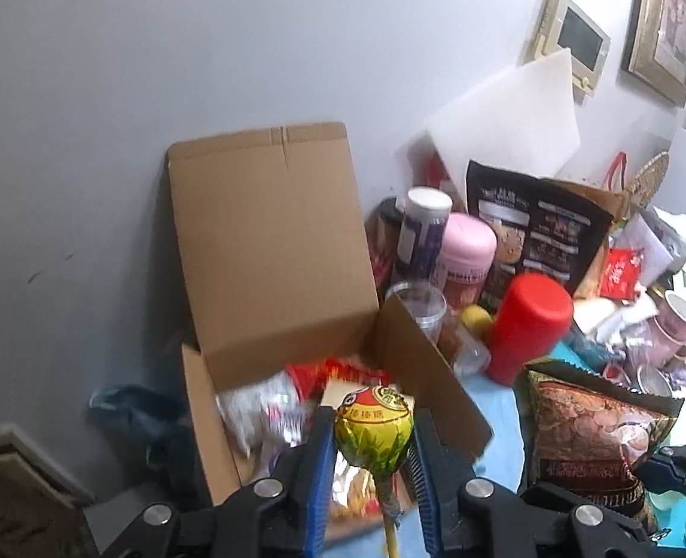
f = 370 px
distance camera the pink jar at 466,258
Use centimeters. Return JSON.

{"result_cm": 51.6}

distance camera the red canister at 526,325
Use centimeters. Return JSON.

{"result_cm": 42.5}

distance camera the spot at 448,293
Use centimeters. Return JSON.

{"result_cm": 55.6}

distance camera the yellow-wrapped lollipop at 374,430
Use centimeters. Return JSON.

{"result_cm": 9.7}

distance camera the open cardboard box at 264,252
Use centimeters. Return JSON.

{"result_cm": 41.9}

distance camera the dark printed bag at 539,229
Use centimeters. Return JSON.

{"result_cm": 50.7}

